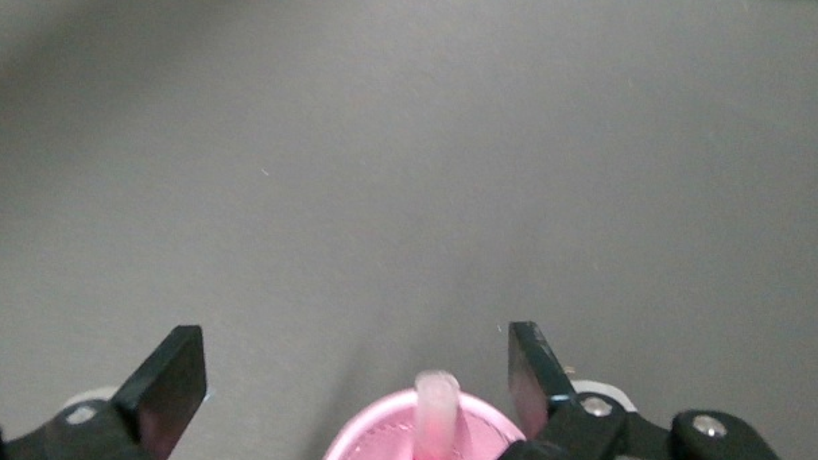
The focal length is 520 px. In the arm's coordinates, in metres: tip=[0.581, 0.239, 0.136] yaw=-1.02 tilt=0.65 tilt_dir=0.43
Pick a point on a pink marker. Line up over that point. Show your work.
Pink marker: at (433, 412)
Spot straight below the gripper: (352, 409)
Gap right in the image ≈ 0.036 m
Gap up in the image ≈ -0.006 m
Image right, in the arm's axes = (cos(yaw), sin(yaw)) = (cos(-1.02), sin(-1.02)) = (0.523, -0.852)
Image up, in the arm's axes = (-sin(yaw), cos(yaw)) = (0.852, 0.523)
Move = gap right × image right + gap up × image up = 0.036 × (0.523, -0.852) + (-0.006) × (0.852, 0.523) = (0.014, -0.034) m
Target = tip + move = (0.581, 0.239) + (0.014, -0.034) = (0.595, 0.205) m
Distance to move = √(0.014² + (-0.034)²) = 0.037 m
Already lined up (within 0.02 m)? 0.037 ≥ 0.02, so no
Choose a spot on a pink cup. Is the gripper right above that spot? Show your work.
Pink cup: at (373, 444)
Spot straight below the gripper: (352, 409)
Gap right in the image ≈ 0.011 m
Gap up in the image ≈ -0.017 m
Image right, in the arm's axes = (cos(yaw), sin(yaw)) = (cos(-1.02), sin(-1.02)) = (0.523, -0.852)
Image up, in the arm's axes = (-sin(yaw), cos(yaw)) = (0.852, 0.523)
Move = gap right × image right + gap up × image up = 0.011 × (0.523, -0.852) + (-0.017) × (0.852, 0.523) = (-0.009, -0.018) m
Target = tip + move = (0.581, 0.239) + (-0.009, -0.018) = (0.572, 0.221) m
Distance to move = √((-0.009)² + (-0.018)²) = 0.02012 m
Lined up (within 0.02 m)? 0.02012 ≥ 0.02, so no
